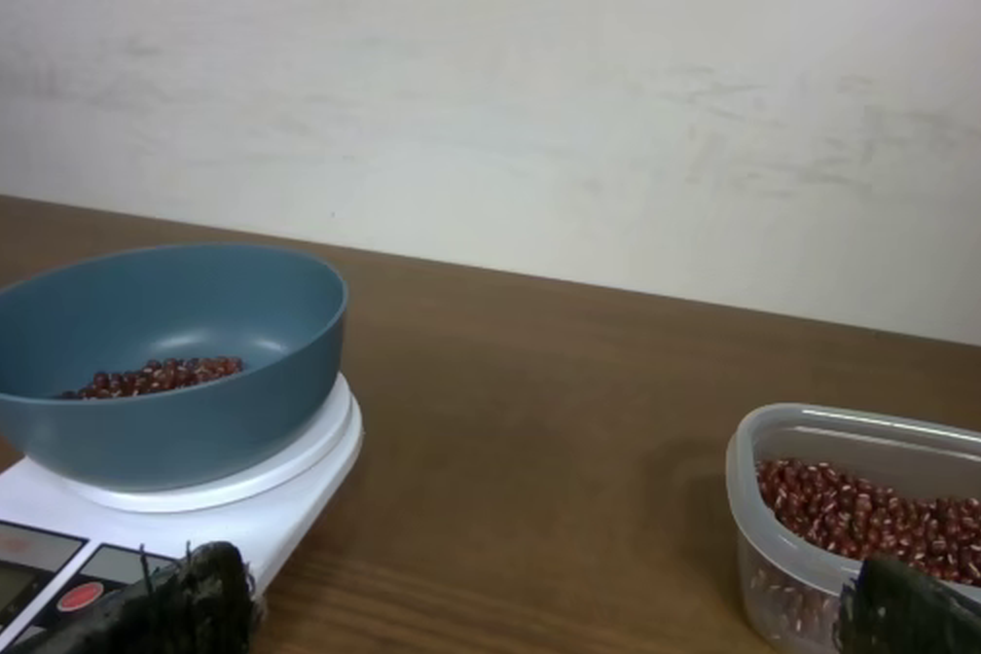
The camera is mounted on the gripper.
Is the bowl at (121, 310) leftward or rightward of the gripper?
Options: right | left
left
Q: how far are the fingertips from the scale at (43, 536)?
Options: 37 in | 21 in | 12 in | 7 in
12 in
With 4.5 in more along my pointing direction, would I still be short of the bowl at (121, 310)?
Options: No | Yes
Yes
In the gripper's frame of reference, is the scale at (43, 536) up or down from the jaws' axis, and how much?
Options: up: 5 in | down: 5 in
down: 5 in
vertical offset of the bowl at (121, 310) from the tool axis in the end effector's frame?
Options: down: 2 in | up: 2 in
down: 2 in
